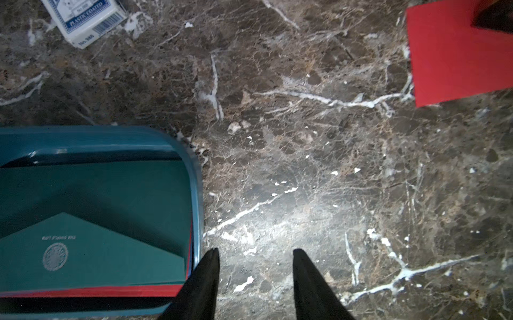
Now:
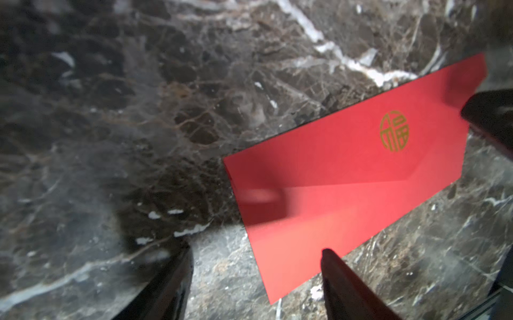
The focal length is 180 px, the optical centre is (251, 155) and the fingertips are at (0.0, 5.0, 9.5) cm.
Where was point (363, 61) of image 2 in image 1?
[356, 100]
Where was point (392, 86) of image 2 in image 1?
[382, 105]
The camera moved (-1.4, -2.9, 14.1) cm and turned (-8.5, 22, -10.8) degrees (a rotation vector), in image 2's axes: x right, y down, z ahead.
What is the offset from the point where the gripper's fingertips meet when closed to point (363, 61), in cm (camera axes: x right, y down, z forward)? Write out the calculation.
Match in image 1: (356, 100)
Lens distortion: small
Without the rotation = (356, 100) rotated by (8.5, -22, 10.8) degrees = (290, 92)
Disparity in x = 290 - 363 = -73 px
Pixels from centre = 290 - 251 = 39 px
Depth = (focal length * move right - pixels from centre * move ahead) / disparity = (180 * (-1.4) - 39 * 14.1) / (-73) = (-252 - 549.9) / (-73) = -801.9 / (-73) = 11.0 cm
Right of the camera: about 6.9 cm
Down from the camera: about -5.4 cm
Offset = (right, down, depth) - fingertips = (6.9, -5.4, 11.0) - (0.0, 5.0, 9.5) = (6.9, -10.4, 1.5) cm
Between the fingers? no
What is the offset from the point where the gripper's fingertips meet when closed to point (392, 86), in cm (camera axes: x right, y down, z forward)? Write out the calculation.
Match in image 1: (382, 105)
Lens distortion: small
Without the rotation = (382, 105) rotated by (8.5, -22, 10.8) degrees = (307, 103)
Disparity in x = 307 - 392 = -85 px
Pixels from centre = 307 - 251 = 56 px
Depth = (focal length * move right - pixels from centre * move ahead) / disparity = (180 * (-1.4) - 56 * 14.1) / (-85) = (-252 - 789.6) / (-85) = -1041.6 / (-85) = 12.3 cm
Right of the camera: about 9.7 cm
Down from the camera: about -4.4 cm
Offset = (right, down, depth) - fingertips = (9.7, -4.4, 12.3) - (0.0, 5.0, 9.5) = (9.7, -9.4, 2.8) cm
Between the fingers? no
